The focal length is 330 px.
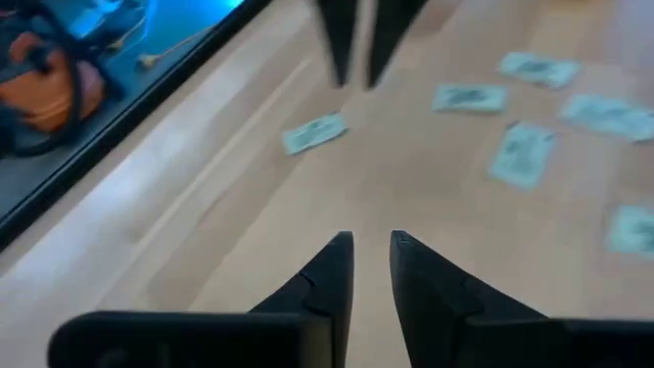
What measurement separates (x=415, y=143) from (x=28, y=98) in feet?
8.254

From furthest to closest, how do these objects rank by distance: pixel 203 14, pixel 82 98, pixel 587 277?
pixel 203 14 > pixel 82 98 > pixel 587 277

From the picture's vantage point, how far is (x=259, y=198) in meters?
0.306

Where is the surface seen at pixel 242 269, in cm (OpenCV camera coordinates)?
(-7.1, 6.6, 26.9)

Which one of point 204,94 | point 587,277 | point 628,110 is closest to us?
point 587,277

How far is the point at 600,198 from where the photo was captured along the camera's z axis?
233 mm

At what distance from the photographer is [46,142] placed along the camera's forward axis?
2063mm

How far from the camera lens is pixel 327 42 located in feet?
0.790

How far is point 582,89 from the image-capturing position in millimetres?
289

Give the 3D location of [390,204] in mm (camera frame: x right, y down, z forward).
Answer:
(50, 14, 270)

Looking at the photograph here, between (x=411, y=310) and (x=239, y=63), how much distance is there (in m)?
0.439

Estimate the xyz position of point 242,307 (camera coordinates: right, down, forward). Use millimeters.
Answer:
(-66, 91, 251)

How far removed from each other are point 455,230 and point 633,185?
0.127 meters

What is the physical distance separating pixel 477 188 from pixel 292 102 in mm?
217

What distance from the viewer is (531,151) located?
0.266 meters

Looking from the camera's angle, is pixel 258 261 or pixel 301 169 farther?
pixel 301 169

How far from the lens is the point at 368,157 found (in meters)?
0.303

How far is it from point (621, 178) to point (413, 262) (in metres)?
0.249

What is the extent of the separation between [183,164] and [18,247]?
189 mm

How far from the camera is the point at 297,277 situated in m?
0.072

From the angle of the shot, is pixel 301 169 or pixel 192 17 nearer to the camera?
pixel 301 169

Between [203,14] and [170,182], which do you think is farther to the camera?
[203,14]

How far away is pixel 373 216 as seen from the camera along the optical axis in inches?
10.57
